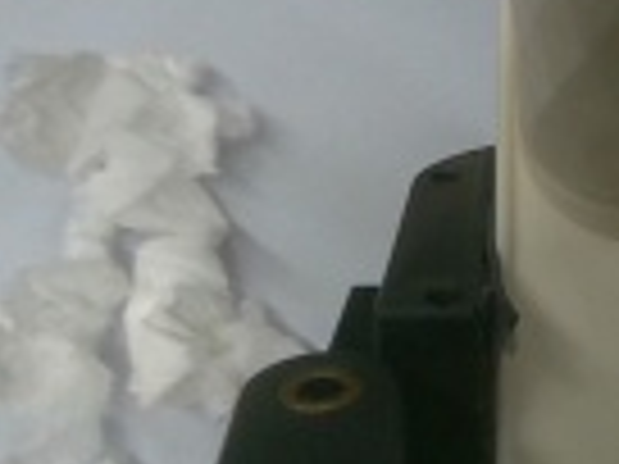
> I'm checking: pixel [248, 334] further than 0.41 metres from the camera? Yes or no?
no
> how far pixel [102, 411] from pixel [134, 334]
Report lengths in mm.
17 millimetres
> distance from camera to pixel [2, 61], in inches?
10.1 inches
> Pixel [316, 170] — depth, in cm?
22.8 centimetres
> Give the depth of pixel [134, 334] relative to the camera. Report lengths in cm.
20.4 centimetres
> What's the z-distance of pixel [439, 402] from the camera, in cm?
7.9 centimetres
